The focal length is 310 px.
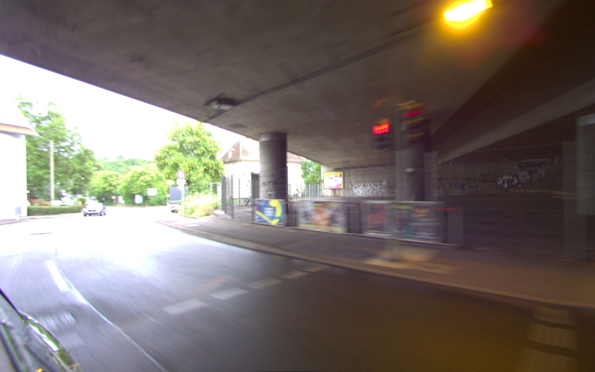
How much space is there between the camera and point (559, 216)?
45.1ft

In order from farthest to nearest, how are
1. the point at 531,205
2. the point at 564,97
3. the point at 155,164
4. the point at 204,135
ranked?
1. the point at 204,135
2. the point at 155,164
3. the point at 531,205
4. the point at 564,97

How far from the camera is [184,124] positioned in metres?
48.7

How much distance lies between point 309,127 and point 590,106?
11.1m

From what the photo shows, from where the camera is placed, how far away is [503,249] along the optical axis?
6.38 meters

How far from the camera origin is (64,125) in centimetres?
4474

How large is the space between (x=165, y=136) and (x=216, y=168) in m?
8.84

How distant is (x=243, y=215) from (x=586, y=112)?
52.5 ft

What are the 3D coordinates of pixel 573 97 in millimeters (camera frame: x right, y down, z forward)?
(11530, -3494, 12688)

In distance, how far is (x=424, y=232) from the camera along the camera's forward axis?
23.3ft

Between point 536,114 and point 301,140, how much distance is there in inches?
491

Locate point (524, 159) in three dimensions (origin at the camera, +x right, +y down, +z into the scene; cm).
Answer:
(2773, -298, 3701)

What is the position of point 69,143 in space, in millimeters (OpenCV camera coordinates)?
(-33423, -5937, 46287)

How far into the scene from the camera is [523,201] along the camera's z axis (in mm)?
24113

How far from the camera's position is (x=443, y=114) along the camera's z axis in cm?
1353

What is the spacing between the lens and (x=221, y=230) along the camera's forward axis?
38.1ft

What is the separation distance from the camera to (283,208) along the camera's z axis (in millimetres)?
10667

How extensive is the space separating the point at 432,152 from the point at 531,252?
2739 millimetres

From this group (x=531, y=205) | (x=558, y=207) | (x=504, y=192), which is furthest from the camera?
(x=504, y=192)

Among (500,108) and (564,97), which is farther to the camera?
(500,108)

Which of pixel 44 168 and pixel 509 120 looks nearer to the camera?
pixel 509 120

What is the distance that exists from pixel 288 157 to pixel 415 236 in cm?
1110

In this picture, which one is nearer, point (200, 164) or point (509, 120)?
point (509, 120)
